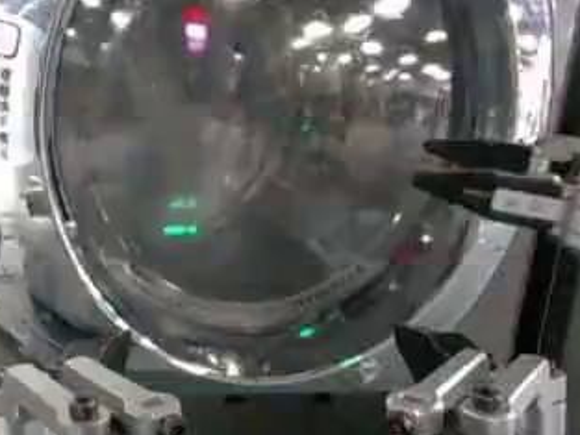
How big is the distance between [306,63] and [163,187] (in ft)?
0.529

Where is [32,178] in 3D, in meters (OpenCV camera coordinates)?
(-0.176, -0.027, 0.402)

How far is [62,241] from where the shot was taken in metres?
0.419

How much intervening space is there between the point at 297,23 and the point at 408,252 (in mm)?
233

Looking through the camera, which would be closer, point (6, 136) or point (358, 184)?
point (6, 136)

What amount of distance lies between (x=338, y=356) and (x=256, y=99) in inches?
9.10

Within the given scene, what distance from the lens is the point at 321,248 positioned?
0.566 metres

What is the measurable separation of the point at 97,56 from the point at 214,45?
95mm

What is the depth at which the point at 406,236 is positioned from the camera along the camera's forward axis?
0.583 m

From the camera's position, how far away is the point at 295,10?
1.669 feet

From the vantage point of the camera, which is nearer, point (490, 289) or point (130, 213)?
point (130, 213)

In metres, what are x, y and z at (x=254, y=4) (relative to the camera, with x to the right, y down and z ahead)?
(-0.030, -0.176, 0.495)

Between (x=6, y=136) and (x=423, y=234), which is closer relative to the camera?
(x=6, y=136)

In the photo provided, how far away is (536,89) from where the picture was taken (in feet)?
1.803

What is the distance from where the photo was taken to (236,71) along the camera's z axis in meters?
0.504

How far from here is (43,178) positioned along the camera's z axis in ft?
1.330

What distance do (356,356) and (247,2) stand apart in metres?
0.312

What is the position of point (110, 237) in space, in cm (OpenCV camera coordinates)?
(-14.4, 1.6, 47.8)

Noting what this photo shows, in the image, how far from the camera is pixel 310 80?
526 millimetres

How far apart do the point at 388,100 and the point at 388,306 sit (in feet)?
0.609

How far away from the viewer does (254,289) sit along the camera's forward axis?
548 millimetres
